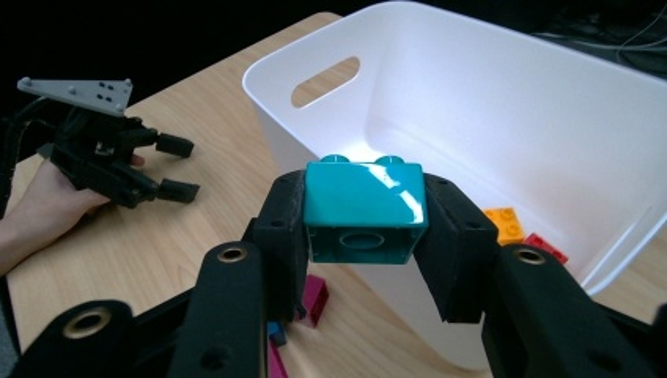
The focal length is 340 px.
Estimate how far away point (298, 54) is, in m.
0.288
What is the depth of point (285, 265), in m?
0.076
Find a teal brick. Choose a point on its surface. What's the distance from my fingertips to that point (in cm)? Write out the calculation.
Where the fingertips would meet: pixel (359, 209), depth ≈ 11.2 cm
Teal brick: pixel (362, 213), depth ≈ 9.3 cm
Forward = object depth - fingertip depth = 9.3 - 11.2 = -1.9 cm
Right of the fingertips ≈ -0.1 cm
Down from the fingertips ≈ 0.0 cm
Straight-line distance = √(forward² + right² + down²) = √((-1.9)² + (-0.1)² + 0.0²) = 1.9 cm
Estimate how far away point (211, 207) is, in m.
0.374
